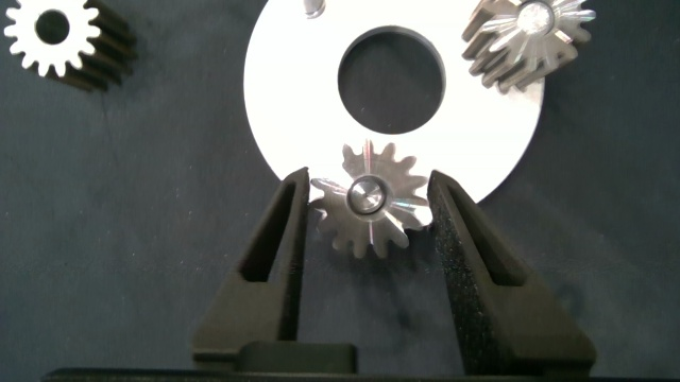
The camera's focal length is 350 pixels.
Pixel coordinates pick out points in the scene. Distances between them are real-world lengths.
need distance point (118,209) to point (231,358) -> 14.3 centimetres.
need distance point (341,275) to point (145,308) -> 10.1 centimetres.
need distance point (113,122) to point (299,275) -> 14.4 centimetres.
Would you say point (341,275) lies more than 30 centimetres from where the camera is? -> No.
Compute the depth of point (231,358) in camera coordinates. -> 6.4 centimetres.
